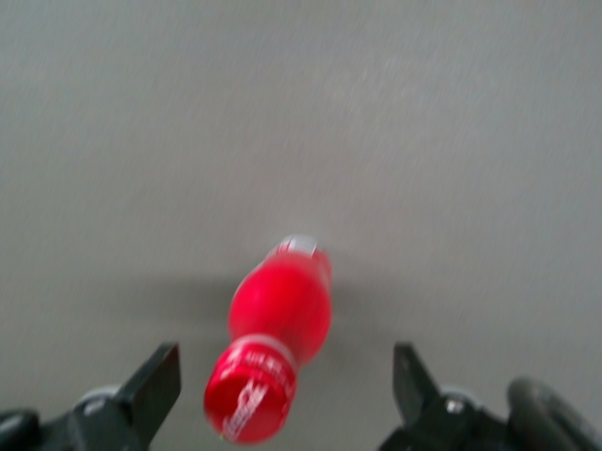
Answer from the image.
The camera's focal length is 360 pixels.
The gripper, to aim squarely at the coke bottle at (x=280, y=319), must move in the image up.
